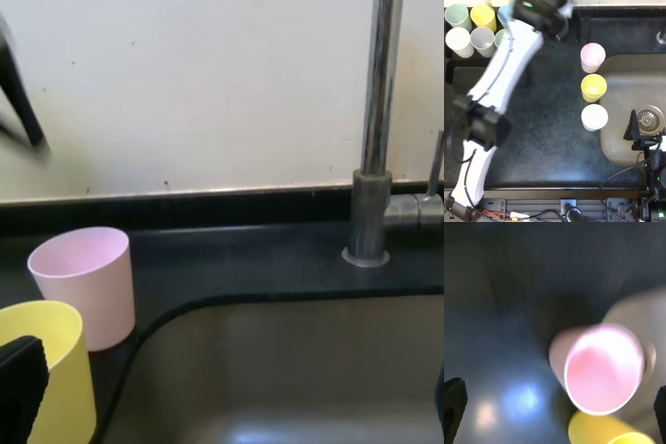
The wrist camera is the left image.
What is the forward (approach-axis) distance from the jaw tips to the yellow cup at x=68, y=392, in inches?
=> 3.1
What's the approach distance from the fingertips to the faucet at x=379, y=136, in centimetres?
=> 29.4
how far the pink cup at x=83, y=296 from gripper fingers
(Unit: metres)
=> 0.226
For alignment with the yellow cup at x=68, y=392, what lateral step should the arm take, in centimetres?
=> left by 9.7
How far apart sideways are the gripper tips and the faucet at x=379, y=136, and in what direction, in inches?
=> right by 4.7
